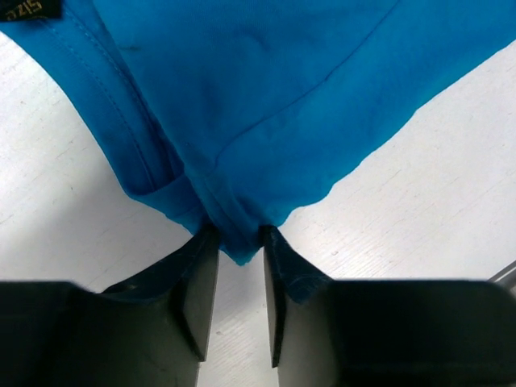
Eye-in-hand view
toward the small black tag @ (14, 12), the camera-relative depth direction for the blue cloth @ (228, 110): closer
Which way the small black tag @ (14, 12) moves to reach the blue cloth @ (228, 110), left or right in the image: right.
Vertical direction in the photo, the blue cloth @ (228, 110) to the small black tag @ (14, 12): up.
